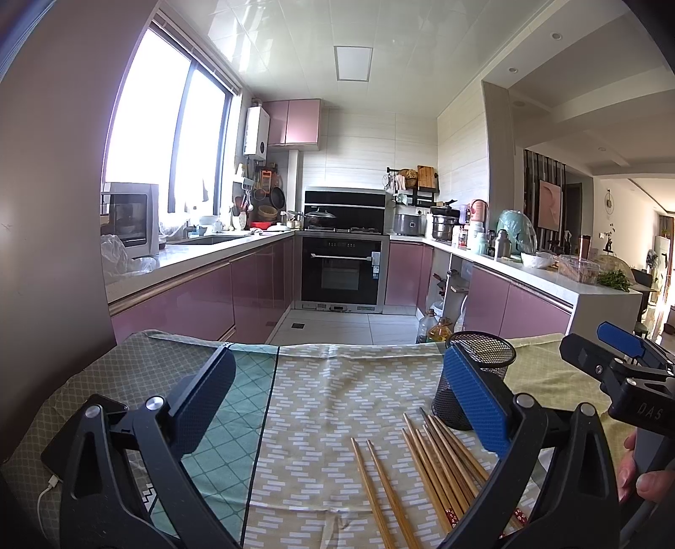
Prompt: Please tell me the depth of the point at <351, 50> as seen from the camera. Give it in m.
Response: 1.429 m from the camera.

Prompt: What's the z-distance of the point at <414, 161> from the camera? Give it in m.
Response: Its depth is about 2.721 m.

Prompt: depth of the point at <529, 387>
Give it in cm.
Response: Around 29.5 cm.

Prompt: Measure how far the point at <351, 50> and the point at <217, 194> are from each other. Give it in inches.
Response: approx 67.0 in

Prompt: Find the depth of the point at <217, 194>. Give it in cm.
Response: The depth is 213.7 cm.

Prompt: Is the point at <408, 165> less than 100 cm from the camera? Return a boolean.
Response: False

